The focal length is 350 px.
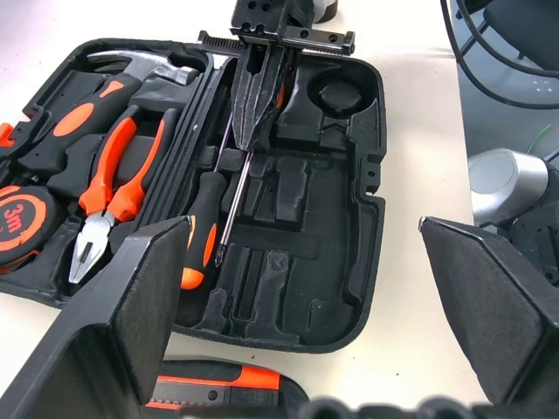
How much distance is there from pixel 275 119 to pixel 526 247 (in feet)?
0.92

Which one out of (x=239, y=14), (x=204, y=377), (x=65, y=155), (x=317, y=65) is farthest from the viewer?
(x=317, y=65)

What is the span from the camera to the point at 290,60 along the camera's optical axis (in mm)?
250

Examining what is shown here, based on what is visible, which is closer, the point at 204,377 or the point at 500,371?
the point at 500,371

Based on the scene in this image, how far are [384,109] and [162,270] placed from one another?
9.38 inches

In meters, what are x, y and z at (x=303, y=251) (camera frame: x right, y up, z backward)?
(0.017, -0.030, -0.238)

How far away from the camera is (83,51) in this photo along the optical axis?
322 millimetres

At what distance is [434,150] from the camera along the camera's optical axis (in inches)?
11.27

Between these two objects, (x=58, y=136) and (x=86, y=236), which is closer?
(x=86, y=236)

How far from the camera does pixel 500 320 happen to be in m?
0.07

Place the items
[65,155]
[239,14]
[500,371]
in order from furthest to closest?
[65,155], [239,14], [500,371]

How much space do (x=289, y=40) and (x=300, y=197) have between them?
0.10 meters

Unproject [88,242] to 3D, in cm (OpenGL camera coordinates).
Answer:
(-12.8, -2.3, -22.9)

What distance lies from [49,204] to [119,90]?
0.380 feet

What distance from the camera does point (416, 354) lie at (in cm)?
20.9

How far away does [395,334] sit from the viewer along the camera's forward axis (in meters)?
0.22

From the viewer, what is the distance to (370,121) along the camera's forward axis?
26.9 centimetres

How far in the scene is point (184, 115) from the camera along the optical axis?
10.78 inches

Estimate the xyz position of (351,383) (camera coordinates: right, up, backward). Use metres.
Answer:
(0.044, -0.105, -0.203)

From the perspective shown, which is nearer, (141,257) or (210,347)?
(141,257)

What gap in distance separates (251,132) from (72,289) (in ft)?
0.51

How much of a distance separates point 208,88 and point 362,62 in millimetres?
135

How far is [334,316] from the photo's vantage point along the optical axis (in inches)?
8.18
